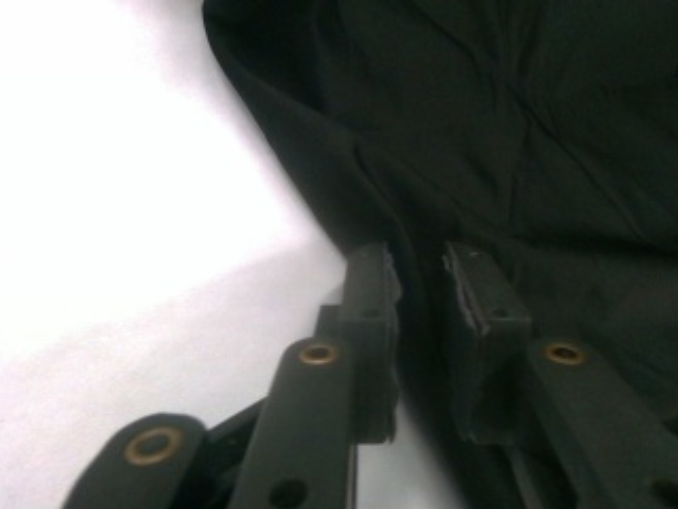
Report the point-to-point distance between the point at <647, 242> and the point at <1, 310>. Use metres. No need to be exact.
~0.19 m.
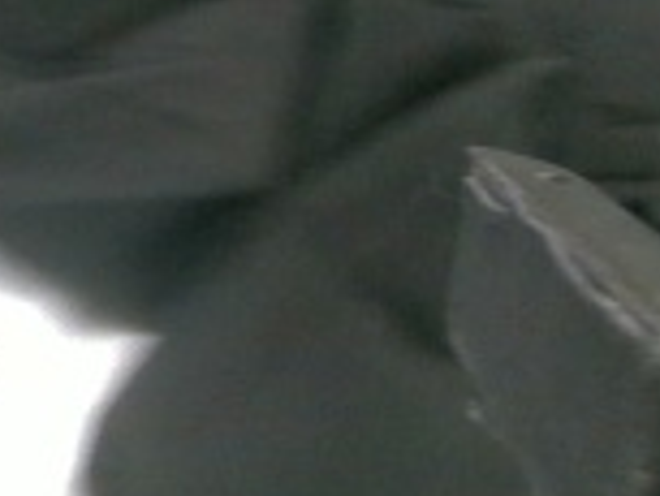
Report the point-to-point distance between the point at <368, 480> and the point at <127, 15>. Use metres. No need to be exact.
~0.11 m.
